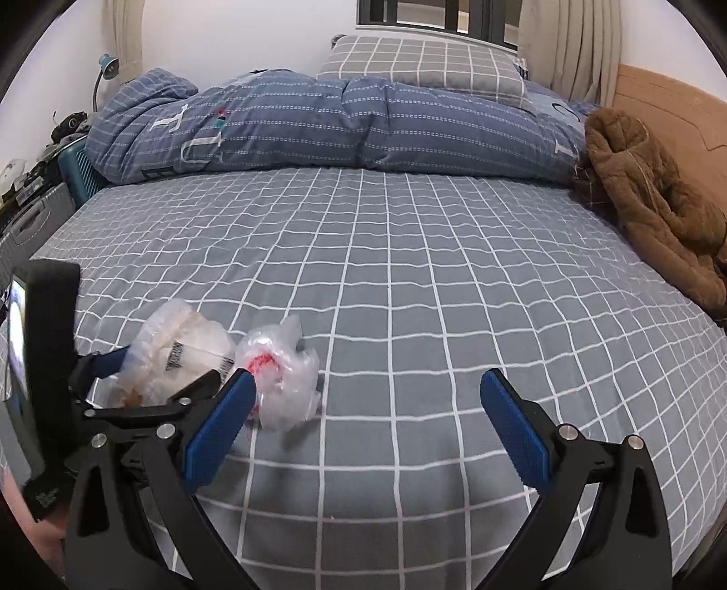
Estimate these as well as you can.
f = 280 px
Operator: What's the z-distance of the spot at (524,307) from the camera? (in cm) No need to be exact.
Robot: About 27 cm.
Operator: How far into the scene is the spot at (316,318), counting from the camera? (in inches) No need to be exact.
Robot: Close to 10 in.
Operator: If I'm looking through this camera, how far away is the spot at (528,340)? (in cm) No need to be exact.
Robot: I'd estimate 24 cm.
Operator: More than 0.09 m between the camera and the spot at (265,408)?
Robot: Yep
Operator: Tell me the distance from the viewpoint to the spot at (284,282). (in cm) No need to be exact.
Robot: That's 29 cm.
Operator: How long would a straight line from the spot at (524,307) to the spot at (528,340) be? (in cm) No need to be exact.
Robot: Around 5 cm, point to point.
